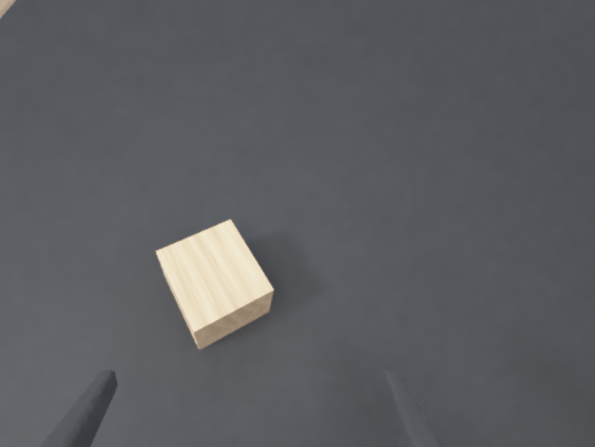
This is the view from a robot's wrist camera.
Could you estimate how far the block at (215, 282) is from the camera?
215 millimeters
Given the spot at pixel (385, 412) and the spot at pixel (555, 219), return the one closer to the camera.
The spot at pixel (385, 412)
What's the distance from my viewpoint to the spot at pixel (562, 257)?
307 millimeters
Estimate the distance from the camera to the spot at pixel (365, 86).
396 millimeters
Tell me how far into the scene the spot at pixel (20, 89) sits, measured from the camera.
325 millimeters
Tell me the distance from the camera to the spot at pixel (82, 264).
247 millimeters
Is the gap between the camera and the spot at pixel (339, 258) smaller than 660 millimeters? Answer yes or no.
Yes
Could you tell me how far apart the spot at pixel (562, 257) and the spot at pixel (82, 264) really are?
360 millimeters
